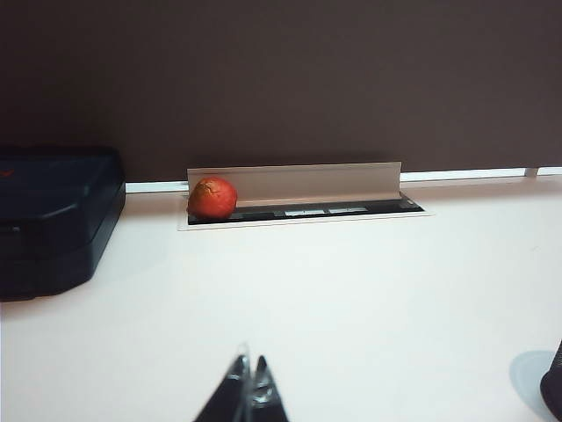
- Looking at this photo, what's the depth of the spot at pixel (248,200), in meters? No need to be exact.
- Roughly 0.66 m.
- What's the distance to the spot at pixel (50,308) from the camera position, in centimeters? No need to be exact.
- I'd say 39 cm.
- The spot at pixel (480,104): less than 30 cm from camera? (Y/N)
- N
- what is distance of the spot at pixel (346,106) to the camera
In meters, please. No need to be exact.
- 0.67 m from the camera.
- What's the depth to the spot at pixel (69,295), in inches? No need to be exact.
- It's about 16 in away.
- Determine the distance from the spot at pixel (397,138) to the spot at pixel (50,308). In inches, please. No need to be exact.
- Roughly 23 in.
